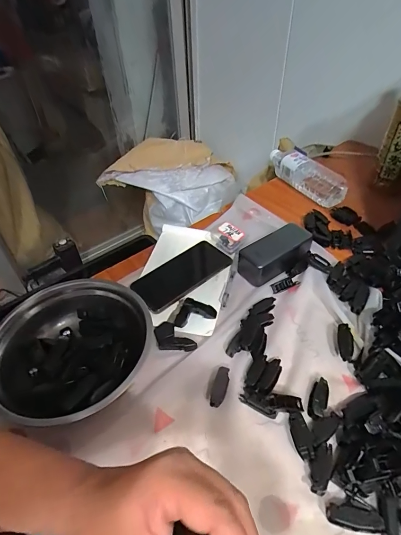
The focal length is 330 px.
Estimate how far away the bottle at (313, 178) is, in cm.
74.1
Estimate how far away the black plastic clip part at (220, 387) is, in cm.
42.2
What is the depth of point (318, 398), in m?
0.402
